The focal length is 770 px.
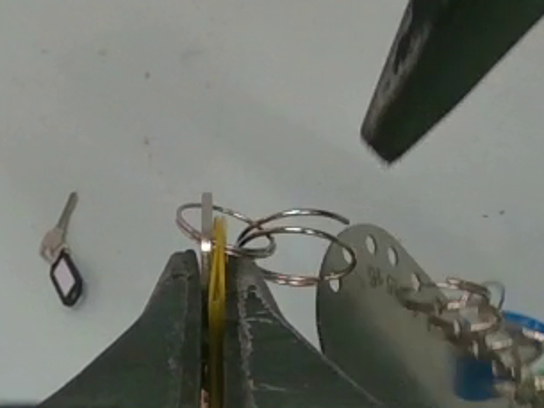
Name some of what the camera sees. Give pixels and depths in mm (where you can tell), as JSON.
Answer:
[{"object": "keyring", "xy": [384, 314]}, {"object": "yellow tag", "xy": [216, 326], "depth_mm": 106}]

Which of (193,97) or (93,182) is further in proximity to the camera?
(93,182)

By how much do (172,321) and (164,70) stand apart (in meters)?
0.426

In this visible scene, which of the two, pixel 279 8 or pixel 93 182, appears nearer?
pixel 279 8

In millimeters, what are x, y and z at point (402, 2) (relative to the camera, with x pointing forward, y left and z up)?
(425, -71, 112)

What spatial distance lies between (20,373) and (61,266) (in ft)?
0.276

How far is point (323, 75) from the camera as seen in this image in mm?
445

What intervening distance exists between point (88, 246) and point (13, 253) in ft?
0.256

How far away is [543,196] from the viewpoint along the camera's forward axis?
1.213 feet

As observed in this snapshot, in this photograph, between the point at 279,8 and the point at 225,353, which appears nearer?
the point at 225,353

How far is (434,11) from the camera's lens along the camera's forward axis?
0.360 ft

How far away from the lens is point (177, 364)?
91 millimetres

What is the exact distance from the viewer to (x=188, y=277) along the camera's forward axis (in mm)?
127

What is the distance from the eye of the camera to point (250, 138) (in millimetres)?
466

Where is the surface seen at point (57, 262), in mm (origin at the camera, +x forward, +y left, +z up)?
(534, 151, -41)

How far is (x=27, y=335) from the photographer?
0.543m

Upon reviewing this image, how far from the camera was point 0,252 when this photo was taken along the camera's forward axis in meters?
0.575

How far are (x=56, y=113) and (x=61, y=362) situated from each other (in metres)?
0.183
